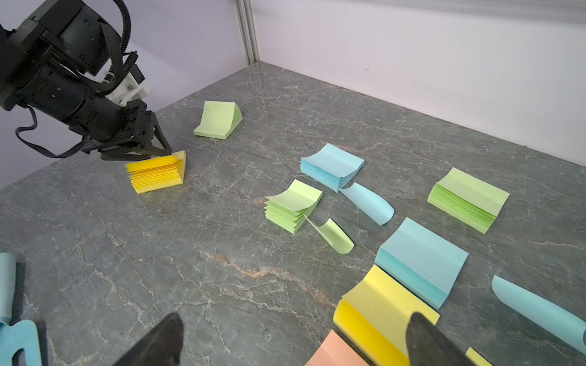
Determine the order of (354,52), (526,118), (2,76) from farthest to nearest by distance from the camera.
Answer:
(354,52)
(526,118)
(2,76)

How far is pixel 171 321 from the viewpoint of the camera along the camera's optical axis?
0.088 meters

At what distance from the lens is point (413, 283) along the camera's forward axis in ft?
0.903

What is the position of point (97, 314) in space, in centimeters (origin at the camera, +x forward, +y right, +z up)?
(29.8, -23.1, -14.4)

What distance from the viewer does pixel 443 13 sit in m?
0.439

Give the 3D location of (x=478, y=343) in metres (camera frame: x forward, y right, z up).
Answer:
(0.247, 0.180, -0.145)

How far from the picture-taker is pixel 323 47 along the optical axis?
63.7 cm

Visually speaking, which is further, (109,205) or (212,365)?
(109,205)

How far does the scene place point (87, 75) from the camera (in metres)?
0.318

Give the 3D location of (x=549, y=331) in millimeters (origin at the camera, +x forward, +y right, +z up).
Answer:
(247, 250, -135)

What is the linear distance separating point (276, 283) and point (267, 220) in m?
0.093

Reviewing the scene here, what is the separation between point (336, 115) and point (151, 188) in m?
0.380

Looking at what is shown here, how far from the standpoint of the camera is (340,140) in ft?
1.594

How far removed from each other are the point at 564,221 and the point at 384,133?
27.3cm

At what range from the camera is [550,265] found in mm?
291

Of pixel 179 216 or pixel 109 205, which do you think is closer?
pixel 179 216

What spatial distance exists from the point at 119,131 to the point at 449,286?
0.445 meters

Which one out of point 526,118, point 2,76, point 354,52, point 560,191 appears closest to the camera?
point 2,76

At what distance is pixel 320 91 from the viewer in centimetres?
62.6

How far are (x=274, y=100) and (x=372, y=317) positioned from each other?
0.495 metres

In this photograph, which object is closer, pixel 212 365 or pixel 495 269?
pixel 212 365

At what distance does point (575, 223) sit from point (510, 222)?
2.96 inches

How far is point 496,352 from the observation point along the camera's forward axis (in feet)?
0.789
